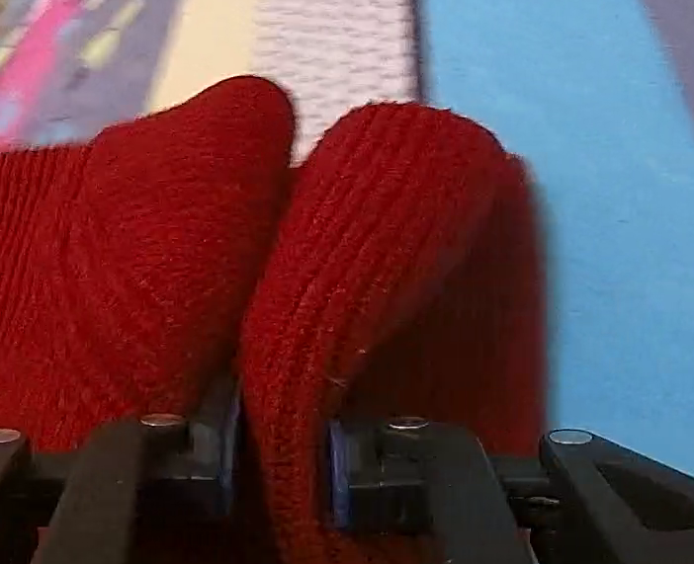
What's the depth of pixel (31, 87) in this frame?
approximately 66.9 centimeters
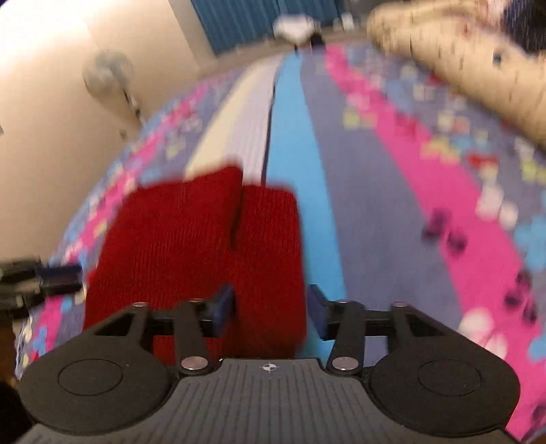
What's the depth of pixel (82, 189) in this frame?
approximately 143.3 centimeters
